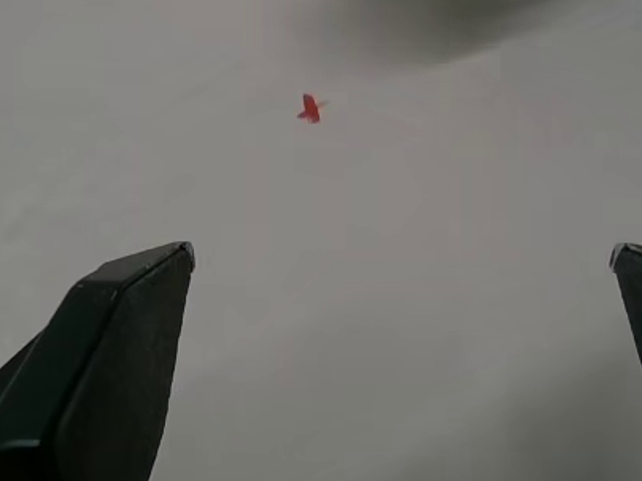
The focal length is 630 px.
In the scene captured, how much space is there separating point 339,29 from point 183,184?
0.319 ft

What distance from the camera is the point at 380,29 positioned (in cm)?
24.3

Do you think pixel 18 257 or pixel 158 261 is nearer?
pixel 158 261

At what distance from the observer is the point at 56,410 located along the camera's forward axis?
61mm

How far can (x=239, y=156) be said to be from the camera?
0.653 ft

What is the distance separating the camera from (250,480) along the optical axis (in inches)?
4.66

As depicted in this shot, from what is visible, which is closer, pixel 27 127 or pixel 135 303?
pixel 135 303

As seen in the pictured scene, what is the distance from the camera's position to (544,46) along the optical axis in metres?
0.229

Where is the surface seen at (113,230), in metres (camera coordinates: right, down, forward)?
(-0.058, -0.003, 0.180)

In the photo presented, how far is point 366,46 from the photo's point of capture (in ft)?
0.774

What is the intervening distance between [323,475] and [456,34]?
6.97 inches

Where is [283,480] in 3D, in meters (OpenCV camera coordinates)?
(-0.007, 0.046, 0.122)

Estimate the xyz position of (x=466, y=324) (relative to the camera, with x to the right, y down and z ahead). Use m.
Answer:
(0.035, 0.020, 0.150)

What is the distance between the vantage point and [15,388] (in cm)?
6.5

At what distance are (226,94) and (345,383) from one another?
12.2 centimetres

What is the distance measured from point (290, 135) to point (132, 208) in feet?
0.179

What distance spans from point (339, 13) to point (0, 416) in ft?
0.730

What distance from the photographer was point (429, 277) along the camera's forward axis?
0.162m

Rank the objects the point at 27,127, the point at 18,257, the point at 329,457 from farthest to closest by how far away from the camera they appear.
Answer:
the point at 27,127 > the point at 18,257 > the point at 329,457

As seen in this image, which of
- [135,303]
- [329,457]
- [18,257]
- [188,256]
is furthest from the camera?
[18,257]

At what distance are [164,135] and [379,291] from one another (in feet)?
0.310

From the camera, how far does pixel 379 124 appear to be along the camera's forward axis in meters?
0.206
